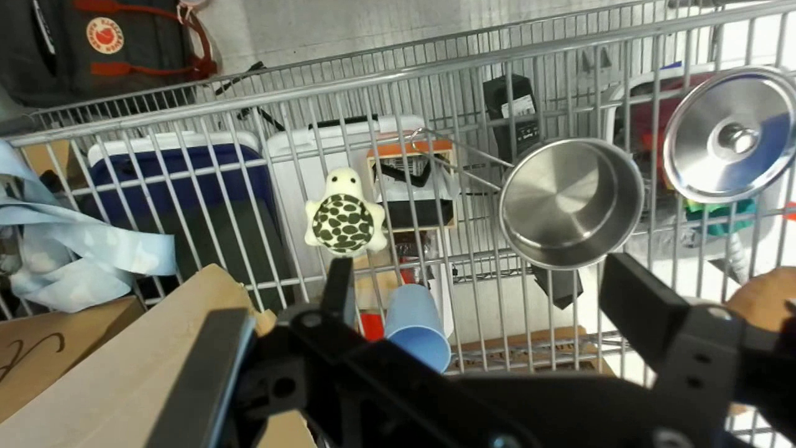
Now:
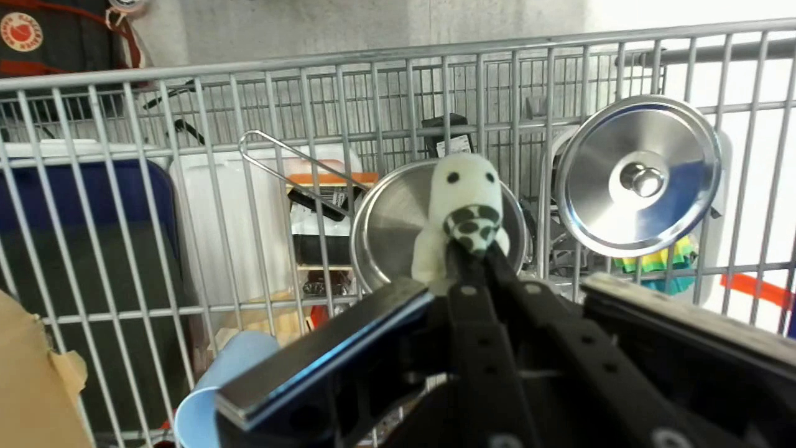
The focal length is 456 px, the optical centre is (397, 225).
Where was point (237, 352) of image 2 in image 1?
[405, 302]
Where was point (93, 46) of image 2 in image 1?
[167, 41]
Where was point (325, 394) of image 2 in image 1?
on the gripper
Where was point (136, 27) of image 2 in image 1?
[201, 18]
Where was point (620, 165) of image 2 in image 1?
[719, 127]
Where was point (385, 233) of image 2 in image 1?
[520, 204]
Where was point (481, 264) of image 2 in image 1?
moved
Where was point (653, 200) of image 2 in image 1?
[747, 155]
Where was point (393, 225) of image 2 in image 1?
[526, 197]
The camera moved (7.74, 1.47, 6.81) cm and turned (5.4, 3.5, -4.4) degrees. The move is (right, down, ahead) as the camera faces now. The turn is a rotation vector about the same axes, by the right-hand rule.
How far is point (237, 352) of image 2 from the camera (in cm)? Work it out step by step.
Same point in image 1: (405, 302)
Lens distortion: small
Corrected for the turn = (405, 302) rotated by (-5.4, -3.5, 4.4) degrees = (369, 346)
Disparity in x = 369 - 237 = 132 px
Pixels from centre = 369 - 397 = -28 px
Depth = (focal length * move right - pixels from centre * move ahead) / disparity = (456 * 7.74 - (-28) * 6.81) / 132 = (3529.44 - (-190.68)) / 132 = 3720.12 / 132 = 28.2 cm
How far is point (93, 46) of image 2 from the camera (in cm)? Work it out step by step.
Same point in image 1: (167, 41)
Lens distortion: small
Corrected for the turn = (167, 41) rotated by (-5.4, -3.5, 4.4) degrees = (153, 66)
Disparity in x = 153 - 93 = 60 px
Pixels from centre = 153 - 397 = -244 px
Depth = (focal length * move right - pixels from centre * move ahead) / disparity = (456 * 7.74 - (-244) * 6.81) / 60 = (3529.44 - (-1661.64)) / 60 = 5191.08 / 60 = 86.5 cm
